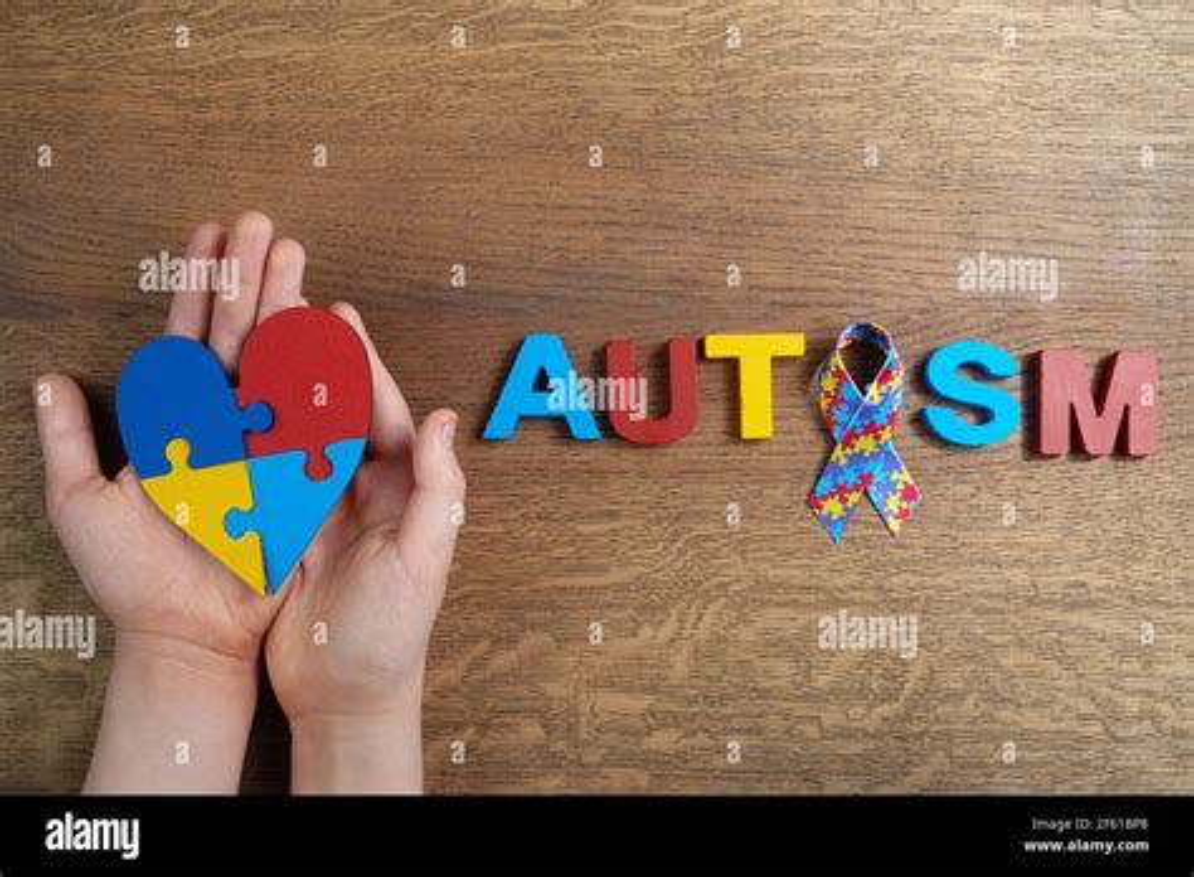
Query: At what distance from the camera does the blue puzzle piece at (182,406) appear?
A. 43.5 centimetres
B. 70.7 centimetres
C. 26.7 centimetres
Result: B.
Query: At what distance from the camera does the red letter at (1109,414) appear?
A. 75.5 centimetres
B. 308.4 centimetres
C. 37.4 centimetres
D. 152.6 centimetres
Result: A.
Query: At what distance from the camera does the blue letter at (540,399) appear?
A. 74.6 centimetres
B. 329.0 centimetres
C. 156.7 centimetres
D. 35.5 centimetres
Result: A.
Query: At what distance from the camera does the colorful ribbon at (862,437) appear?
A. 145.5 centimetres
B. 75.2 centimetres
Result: B.
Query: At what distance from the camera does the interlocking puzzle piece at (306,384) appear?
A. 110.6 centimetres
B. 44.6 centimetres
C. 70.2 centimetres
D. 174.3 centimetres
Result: C.
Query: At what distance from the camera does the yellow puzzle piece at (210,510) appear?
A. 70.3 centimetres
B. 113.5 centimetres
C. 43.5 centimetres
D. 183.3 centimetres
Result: A.
